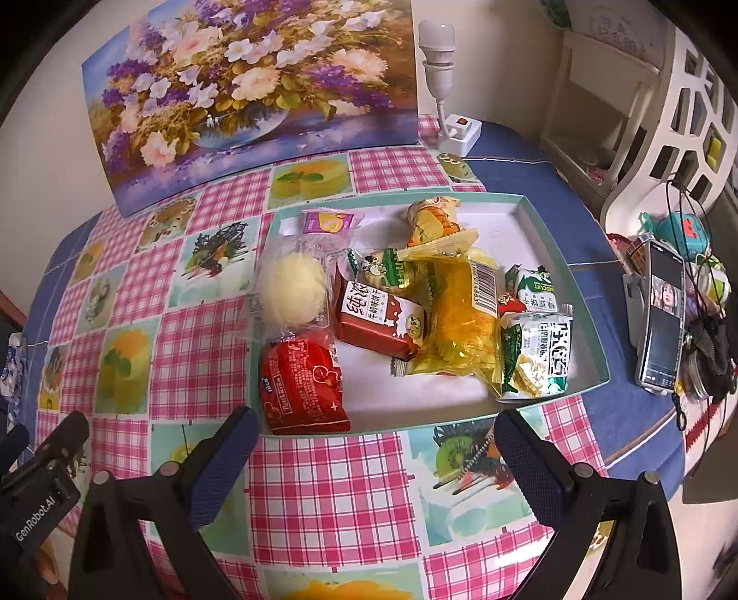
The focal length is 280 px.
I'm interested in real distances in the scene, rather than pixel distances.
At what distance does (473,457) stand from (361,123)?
1.488 ft

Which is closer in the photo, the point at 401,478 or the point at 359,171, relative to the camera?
the point at 401,478

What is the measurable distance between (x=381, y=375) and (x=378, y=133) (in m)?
0.371

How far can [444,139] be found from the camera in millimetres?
362

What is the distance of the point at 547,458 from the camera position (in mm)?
66

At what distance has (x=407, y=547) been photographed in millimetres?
153

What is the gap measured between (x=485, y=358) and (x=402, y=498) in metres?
0.115

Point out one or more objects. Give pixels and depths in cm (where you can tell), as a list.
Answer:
- red packet (302, 386): 18.2 cm
- stand (635, 309)
- yellow cake packet (461, 333): 17.3 cm
- red-brown biscuit box (381, 326): 19.3 cm
- shallow teal-rimmed tray (578, 326): 22.0 cm

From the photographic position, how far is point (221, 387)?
22.4 centimetres

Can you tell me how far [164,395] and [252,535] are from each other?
160 mm

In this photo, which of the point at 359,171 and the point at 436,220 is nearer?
the point at 436,220

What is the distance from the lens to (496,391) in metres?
0.199

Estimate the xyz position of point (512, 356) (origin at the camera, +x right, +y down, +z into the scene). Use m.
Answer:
(0.103, 0.023, 0.192)

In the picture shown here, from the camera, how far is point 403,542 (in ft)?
0.508

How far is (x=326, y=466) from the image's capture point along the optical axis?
7.52 inches

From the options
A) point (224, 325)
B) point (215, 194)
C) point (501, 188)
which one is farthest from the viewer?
point (215, 194)

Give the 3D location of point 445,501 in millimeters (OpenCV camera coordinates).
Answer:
(52, 127, 170)

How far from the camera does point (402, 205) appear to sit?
29.4cm
